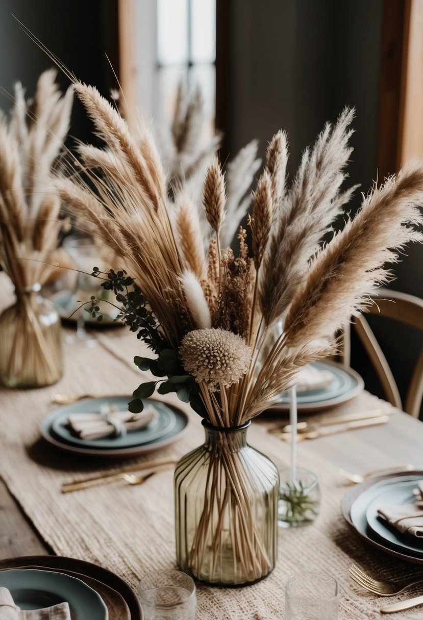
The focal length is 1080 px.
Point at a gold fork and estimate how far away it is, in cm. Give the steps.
Location: (106, 481)
Opposite edges: (61, 488), (155, 472)
Size in pixels = sqrt((155 - 61)**2 + (488 - 472)**2) = 95 px
Actual size ~ 15.0 cm
Depth = focal length * actual size / size in pixels = 1080 * 15.0 / 95 = 170.5 cm
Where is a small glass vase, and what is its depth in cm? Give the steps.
Location: (226, 510)
Opposite edges: (224, 428), (227, 585)
Size in pixels = sqrt((227 - 224)**2 + (585 - 428)**2) = 157 px
Actual size ~ 20.6 cm
Depth = focal length * actual size / size in pixels = 1080 * 20.6 / 157 = 141.7 cm
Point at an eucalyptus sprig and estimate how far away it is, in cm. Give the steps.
Location: (153, 340)
Opposite edges: (97, 267), (203, 416)
Size in pixels = sqrt((203 - 97)**2 + (416 - 267)**2) = 183 px
Actual size ~ 23.4 cm
Depth = focal length * actual size / size in pixels = 1080 * 23.4 / 183 = 138.1 cm
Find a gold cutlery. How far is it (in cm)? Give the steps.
Location: (330, 421)
Opposite edges: (268, 431), (385, 412)
Size in pixels = sqrt((385 - 268)**2 + (431 - 412)**2) = 119 px
Actual size ~ 20.7 cm
Depth = focal length * actual size / size in pixels = 1080 * 20.7 / 119 = 187.9 cm
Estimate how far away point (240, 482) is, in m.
1.409
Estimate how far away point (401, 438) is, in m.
1.826
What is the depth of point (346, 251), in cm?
134.0
